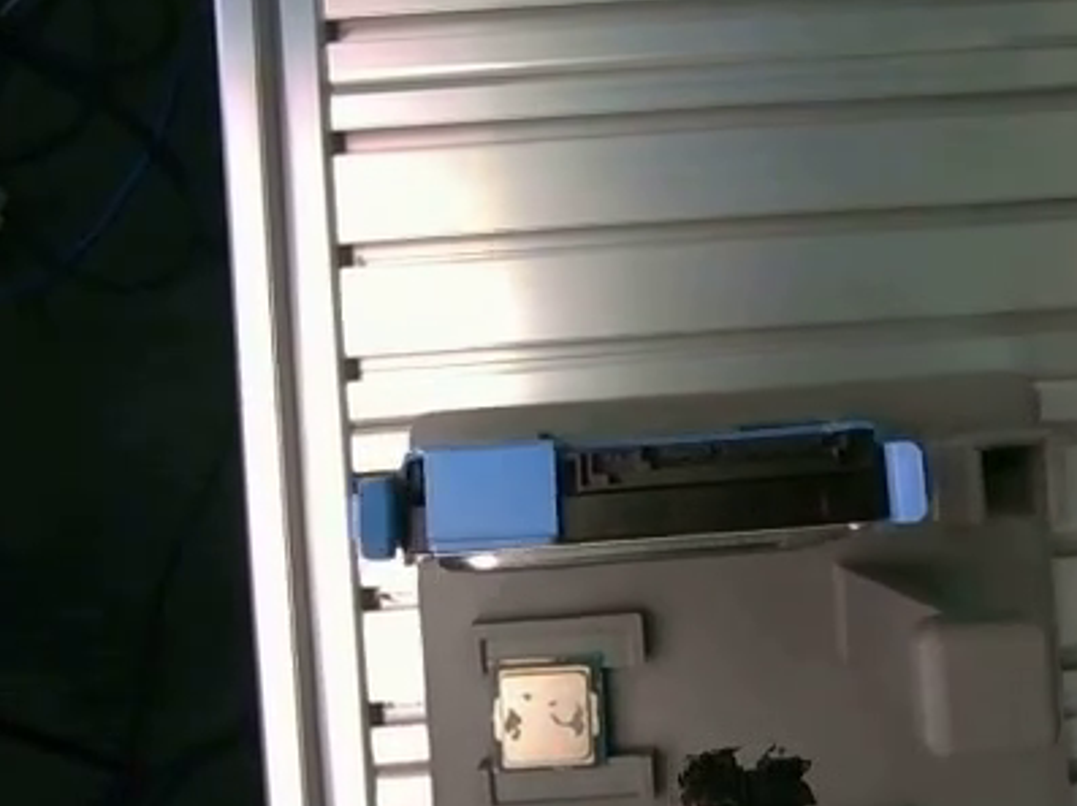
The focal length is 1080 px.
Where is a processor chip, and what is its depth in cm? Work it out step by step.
Location: (549, 704)
Edge pixels: (495, 716), (598, 716)
Size in pixels = 598 - 495 = 103 px
Real size ~ 3.3 cm
Distance = focal length * real size / size in pixels = 1080 * 3.3 / 103 = 34.6 cm
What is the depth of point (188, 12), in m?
1.173
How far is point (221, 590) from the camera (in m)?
1.160
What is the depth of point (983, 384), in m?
0.374
